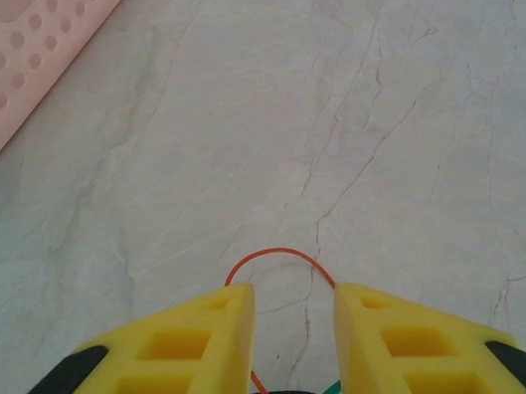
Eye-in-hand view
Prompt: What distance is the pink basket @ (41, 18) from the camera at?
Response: 21.0 centimetres.

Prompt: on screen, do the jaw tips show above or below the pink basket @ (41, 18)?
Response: Below.

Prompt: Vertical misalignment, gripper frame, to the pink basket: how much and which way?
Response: 4.8 centimetres up.

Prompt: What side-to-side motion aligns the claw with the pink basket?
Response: 13.6 centimetres to the left.

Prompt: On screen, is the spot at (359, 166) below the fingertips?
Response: No.

